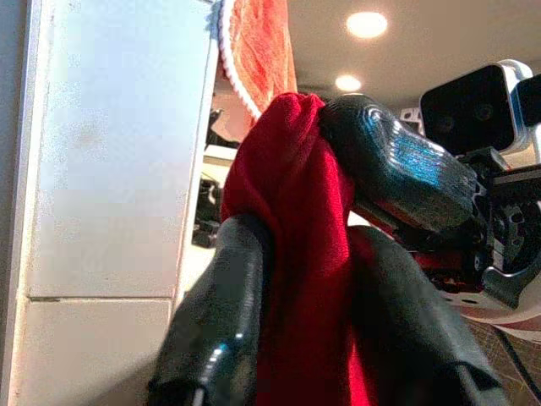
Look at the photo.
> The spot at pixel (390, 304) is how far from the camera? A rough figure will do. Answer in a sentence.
The camera is 6 centimetres from the spot at pixel (390, 304).
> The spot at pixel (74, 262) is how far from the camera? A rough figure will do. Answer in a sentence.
The camera is 33 centimetres from the spot at pixel (74, 262).
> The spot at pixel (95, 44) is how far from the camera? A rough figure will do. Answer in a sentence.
The camera is 32 centimetres from the spot at pixel (95, 44).
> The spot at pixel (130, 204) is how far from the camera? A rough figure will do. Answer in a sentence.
The camera is 35 centimetres from the spot at pixel (130, 204).
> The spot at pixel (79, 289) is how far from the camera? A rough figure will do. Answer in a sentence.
The camera is 34 centimetres from the spot at pixel (79, 289).
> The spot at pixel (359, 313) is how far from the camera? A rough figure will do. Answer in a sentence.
The camera is 7 centimetres from the spot at pixel (359, 313).
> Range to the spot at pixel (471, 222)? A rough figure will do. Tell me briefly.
Close to 11 centimetres.
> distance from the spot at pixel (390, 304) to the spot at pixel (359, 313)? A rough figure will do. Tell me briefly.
Looks like 1 centimetre.
